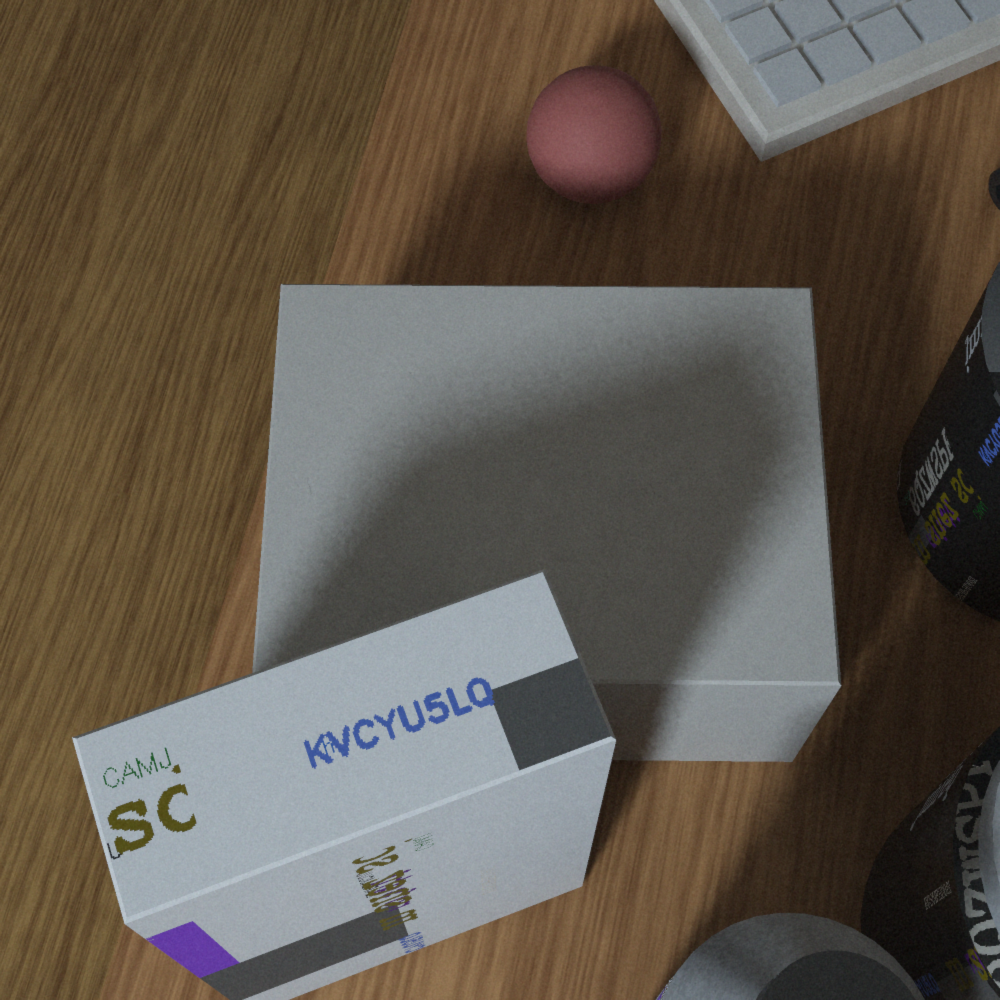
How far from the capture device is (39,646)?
1.117 metres

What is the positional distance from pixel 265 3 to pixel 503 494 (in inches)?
40.31

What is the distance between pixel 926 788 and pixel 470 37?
0.291 meters

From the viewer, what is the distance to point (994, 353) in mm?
396

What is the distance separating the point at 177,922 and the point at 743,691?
0.504 feet

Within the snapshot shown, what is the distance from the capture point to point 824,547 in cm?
40.5

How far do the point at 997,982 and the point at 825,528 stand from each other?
118 mm

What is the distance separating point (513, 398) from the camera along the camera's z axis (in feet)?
1.385

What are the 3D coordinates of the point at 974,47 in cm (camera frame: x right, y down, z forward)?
(15.7, -15.0, 54.1)

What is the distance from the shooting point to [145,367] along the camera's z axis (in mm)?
1202

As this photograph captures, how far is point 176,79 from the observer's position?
1.304 m

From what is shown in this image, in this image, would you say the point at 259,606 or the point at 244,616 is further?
the point at 244,616

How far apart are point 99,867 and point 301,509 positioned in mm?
721

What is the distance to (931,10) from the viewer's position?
0.543 metres

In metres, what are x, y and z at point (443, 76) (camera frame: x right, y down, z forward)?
(-0.019, -0.143, 0.554)

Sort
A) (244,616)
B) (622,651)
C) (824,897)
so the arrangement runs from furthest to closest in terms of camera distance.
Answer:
(244,616)
(824,897)
(622,651)

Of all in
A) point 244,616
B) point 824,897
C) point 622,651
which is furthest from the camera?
point 244,616

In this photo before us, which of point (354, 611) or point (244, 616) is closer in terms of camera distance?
point (354, 611)

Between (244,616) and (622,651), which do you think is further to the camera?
(244,616)

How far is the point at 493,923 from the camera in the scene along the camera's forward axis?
0.444m

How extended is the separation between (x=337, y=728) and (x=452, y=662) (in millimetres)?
25

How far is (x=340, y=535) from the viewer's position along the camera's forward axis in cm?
40.7

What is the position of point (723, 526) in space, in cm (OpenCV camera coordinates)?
(5.6, 0.7, 40.8)
